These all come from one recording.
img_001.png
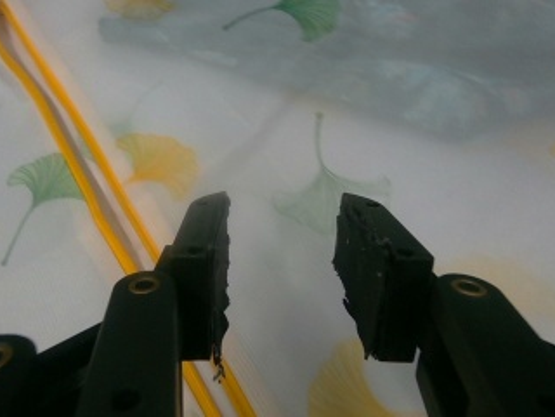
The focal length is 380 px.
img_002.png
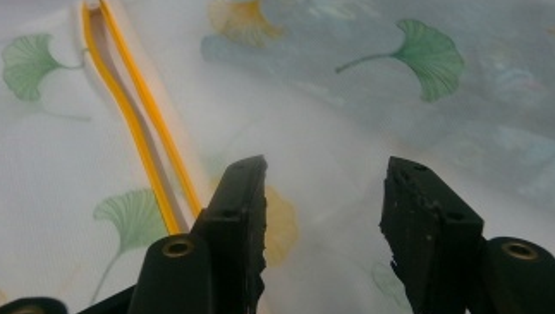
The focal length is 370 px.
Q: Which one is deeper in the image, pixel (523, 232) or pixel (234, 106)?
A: Pixel (234, 106).
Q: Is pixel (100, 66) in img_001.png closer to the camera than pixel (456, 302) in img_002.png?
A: No.
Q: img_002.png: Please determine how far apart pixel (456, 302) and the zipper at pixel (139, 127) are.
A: 7.1 inches.
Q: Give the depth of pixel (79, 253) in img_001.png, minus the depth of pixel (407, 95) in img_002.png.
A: -1.5 inches.
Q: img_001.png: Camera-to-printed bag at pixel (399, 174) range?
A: 7.7 inches.
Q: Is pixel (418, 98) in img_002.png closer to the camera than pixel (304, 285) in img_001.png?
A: No.
